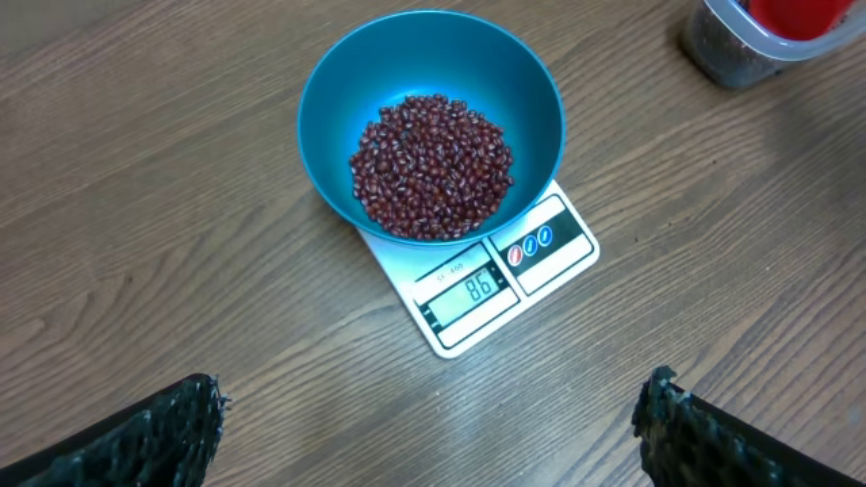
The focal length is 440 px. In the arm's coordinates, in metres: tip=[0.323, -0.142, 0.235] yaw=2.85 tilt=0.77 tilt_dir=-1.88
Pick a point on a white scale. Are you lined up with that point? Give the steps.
White scale: pixel (472, 292)
Spot straight below the gripper: (425, 392)
Offset right in the picture ≈ 0.034 m
Offset up in the picture ≈ 0.072 m
Picture right, in the arm's axes = (cos(yaw), sin(yaw)) = (cos(2.85), sin(2.85)) = (-0.958, 0.287)
Picture up, in the arm's axes = (-sin(yaw), cos(yaw)) = (-0.287, -0.958)
Move = offset right · picture right + offset up · picture up = 0.034 · (-0.958, 0.287) + 0.072 · (-0.287, -0.958) = (-0.053, -0.059) m
Goal = tip + move = (0.323, -0.142) + (-0.053, -0.059) = (0.270, -0.201) m
Length of the move = √((-0.053)² + (-0.059)²) = 0.079 m
Lined up (within 0.02 m)? 0.079 ≥ 0.02, so no
